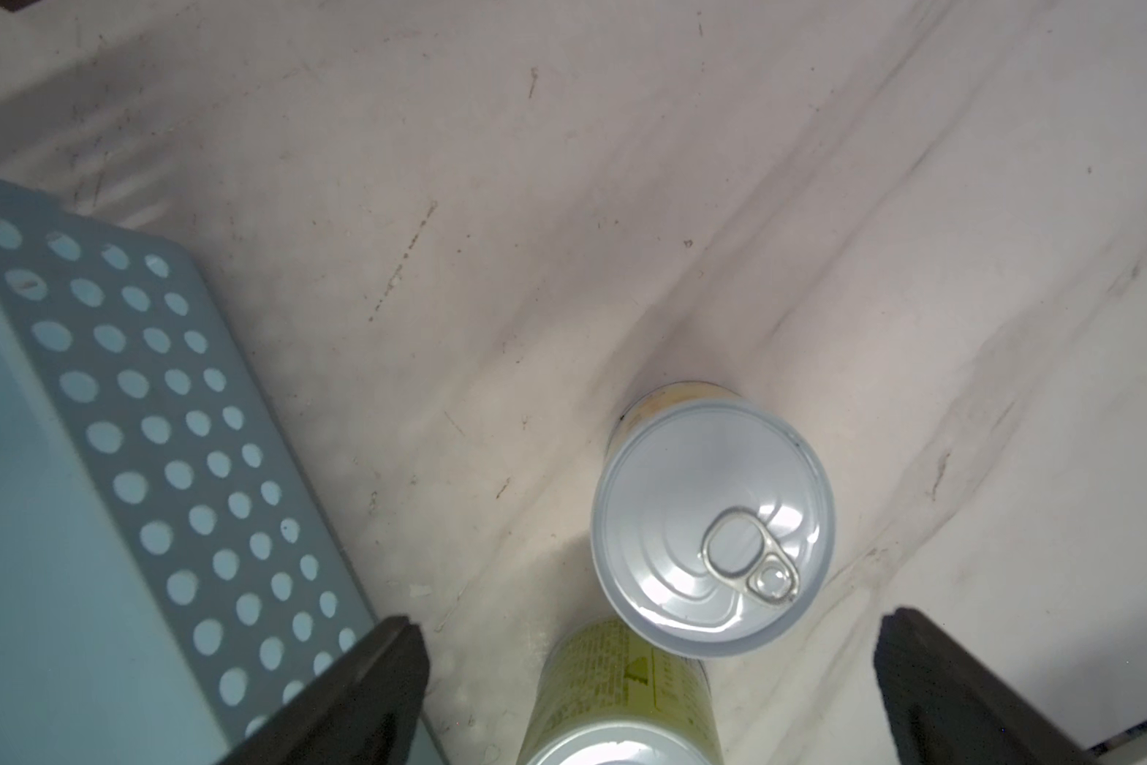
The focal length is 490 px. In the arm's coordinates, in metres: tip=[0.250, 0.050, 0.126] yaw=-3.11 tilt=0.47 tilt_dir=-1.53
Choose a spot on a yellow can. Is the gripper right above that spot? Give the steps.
Yellow can: pixel (623, 736)
Where the gripper would land: (650, 536)
Gap right in the image ≈ -0.008 m
Gap up in the image ≈ -0.058 m
Image right, in the arm's axes = (cos(yaw), sin(yaw)) = (cos(-3.11), sin(-3.11)) = (-1.000, -0.032)
Image up, in the arm's axes = (-sin(yaw), cos(yaw)) = (0.032, -1.000)
Move = gap right × image right + gap up × image up = -0.008 × (-1.000, -0.032) + (-0.058) × (0.032, -1.000) = (0.006, 0.058) m
Goal = tip + move = (0.250, 0.050) + (0.006, 0.058) = (0.256, 0.108) m
Length of the move = √(0.006² + 0.058²) = 0.058 m
Lined up (within 0.02 m)? 0.058 ≥ 0.02, so no
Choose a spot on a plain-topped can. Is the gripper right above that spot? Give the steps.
Plain-topped can: pixel (716, 507)
Where the gripper would land: (650, 536)
Gap right in the image ≈ 0.020 m
Gap up in the image ≈ 0.008 m
Image right, in the arm's axes = (cos(yaw), sin(yaw)) = (cos(-3.11), sin(-3.11)) = (-1.000, -0.032)
Image up, in the arm's axes = (-sin(yaw), cos(yaw)) = (0.032, -1.000)
Move = gap right × image right + gap up × image up = 0.020 × (-1.000, -0.032) + 0.008 × (0.032, -1.000) = (-0.020, -0.009) m
Goal = tip + move = (0.250, 0.050) + (-0.020, -0.009) = (0.230, 0.041) m
Length of the move = √((-0.020)² + (-0.009)²) = 0.022 m
Lined up (within 0.02 m)? 0.022 ≥ 0.02, so no
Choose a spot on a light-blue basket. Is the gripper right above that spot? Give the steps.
Light-blue basket: pixel (160, 598)
Where the gripper would land: (650, 536)
Gap right in the image ≈ -0.127 m
Gap up in the image ≈ -0.008 m
Image right, in the arm's axes = (cos(yaw), sin(yaw)) = (cos(-3.11), sin(-3.11)) = (-1.000, -0.032)
Image up, in the arm's axes = (-sin(yaw), cos(yaw)) = (0.032, -1.000)
Move = gap right × image right + gap up × image up = -0.127 × (-1.000, -0.032) + (-0.008) × (0.032, -1.000) = (0.127, 0.012) m
Goal = tip + move = (0.250, 0.050) + (0.127, 0.012) = (0.377, 0.062) m
Length of the move = √(0.127² + 0.012²) = 0.128 m
Lined up (within 0.02 m)? 0.128 ≥ 0.02, so no
